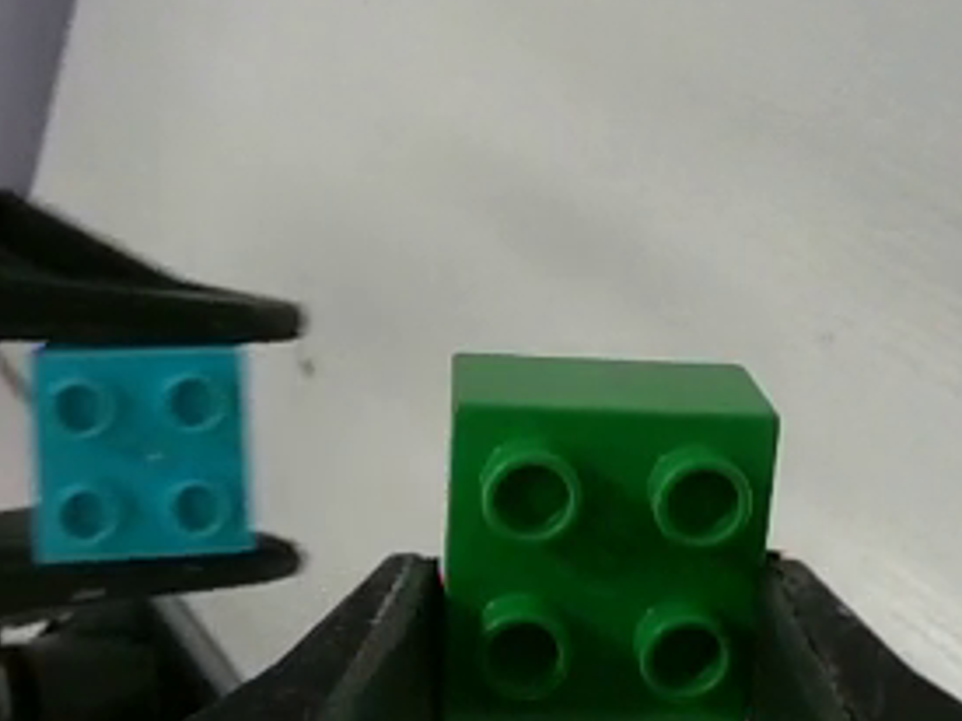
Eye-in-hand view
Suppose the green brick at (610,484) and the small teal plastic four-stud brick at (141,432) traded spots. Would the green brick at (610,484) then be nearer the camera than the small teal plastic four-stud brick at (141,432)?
no
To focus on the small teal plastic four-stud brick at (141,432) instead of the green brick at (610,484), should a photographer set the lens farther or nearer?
farther
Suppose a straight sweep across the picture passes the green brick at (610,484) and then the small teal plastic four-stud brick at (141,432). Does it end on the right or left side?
left
